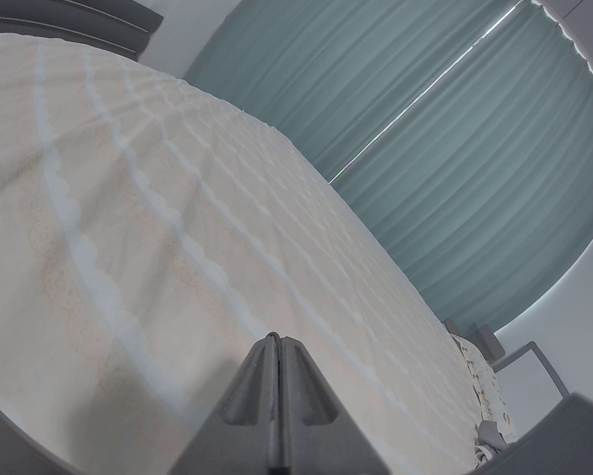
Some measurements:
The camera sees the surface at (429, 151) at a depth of 45 in.
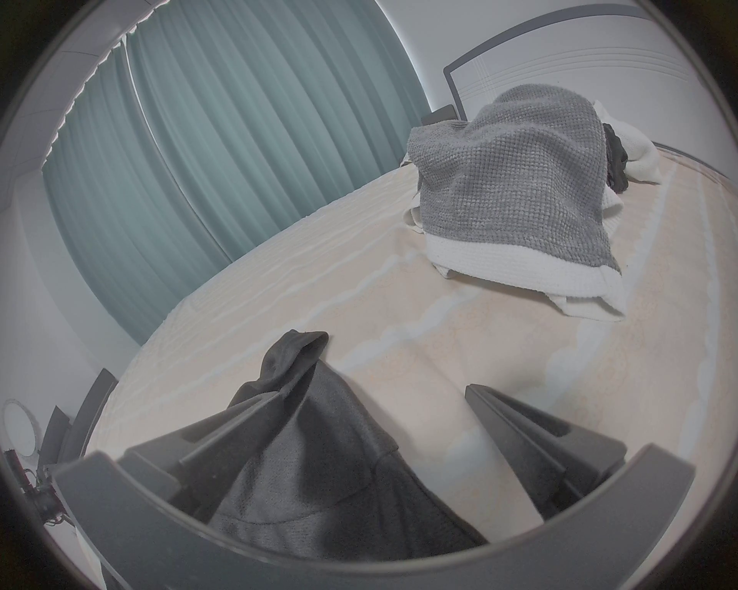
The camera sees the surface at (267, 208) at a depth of 45 in.
